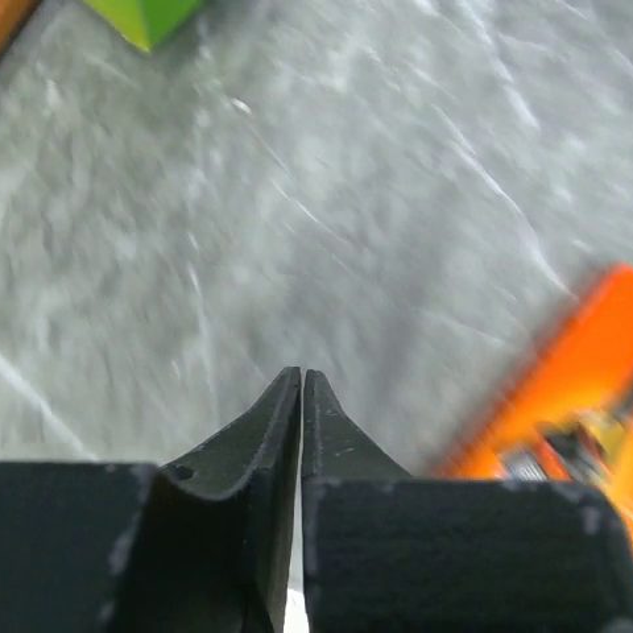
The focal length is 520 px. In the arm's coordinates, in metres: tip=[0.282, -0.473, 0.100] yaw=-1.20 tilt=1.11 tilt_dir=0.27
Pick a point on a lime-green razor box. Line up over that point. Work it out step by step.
Lime-green razor box: pixel (145, 23)
Going straight down, the gripper lands at: (276, 399)
Gap right in the image ≈ -0.060 m
Gap up in the image ≈ 0.143 m
Image right, in the arm's axes = (cos(yaw), sin(yaw)) = (cos(-1.20), sin(-1.20)) = (0.362, -0.932)
Image up, in the arm's axes = (-sin(yaw), cos(yaw)) = (0.932, 0.362)
Move = gap right × image right + gap up × image up = -0.060 × (0.362, -0.932) + 0.143 × (0.932, 0.362) = (0.112, 0.108) m
Target = tip + move = (0.282, -0.473) + (0.112, 0.108) = (0.394, -0.365) m
Length of the move = √(0.112² + 0.108²) = 0.156 m
Lined up before the move (within 0.02 m)? 0.156 ≥ 0.02, so no
